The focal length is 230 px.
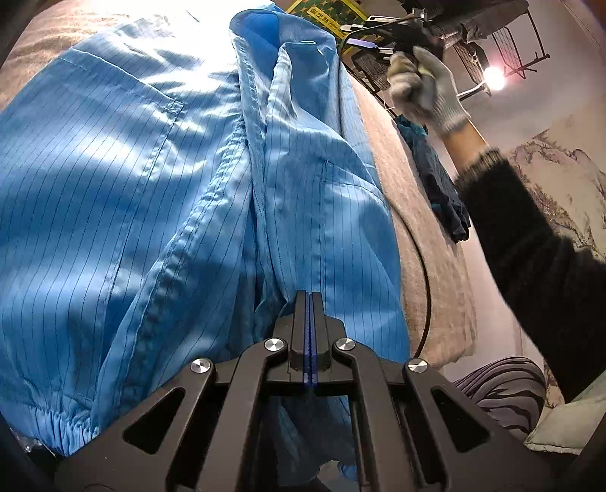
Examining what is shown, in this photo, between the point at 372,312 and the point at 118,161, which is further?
the point at 372,312

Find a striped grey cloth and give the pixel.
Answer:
[503,382]

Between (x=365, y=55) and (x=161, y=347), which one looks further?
(x=365, y=55)

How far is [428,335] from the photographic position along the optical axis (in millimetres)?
236

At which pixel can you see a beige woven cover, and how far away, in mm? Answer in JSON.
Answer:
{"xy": [416, 235], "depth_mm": 312}

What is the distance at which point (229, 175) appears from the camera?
0.360 feet

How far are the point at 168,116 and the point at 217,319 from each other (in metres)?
0.114

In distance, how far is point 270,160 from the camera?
12.7 cm

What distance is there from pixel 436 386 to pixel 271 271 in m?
0.088

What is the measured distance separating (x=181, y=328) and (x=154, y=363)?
0.064ft

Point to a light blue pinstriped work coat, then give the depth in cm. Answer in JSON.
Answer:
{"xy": [151, 189], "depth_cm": 8.9}

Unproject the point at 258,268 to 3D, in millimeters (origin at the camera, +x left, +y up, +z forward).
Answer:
(21, -14, 110)

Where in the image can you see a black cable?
(428, 287)

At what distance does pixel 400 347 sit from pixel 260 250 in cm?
11.1

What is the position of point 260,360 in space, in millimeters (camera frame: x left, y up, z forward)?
(14, -40, 69)

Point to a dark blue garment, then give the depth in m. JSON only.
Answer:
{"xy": [439, 186], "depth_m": 0.464}

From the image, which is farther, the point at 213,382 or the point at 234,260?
the point at 234,260

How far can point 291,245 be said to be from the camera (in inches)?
4.88

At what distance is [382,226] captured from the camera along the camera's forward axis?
0.539 feet

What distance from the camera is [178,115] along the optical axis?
0.358ft

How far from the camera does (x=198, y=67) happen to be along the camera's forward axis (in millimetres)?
130

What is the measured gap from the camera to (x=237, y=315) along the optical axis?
0.101 m
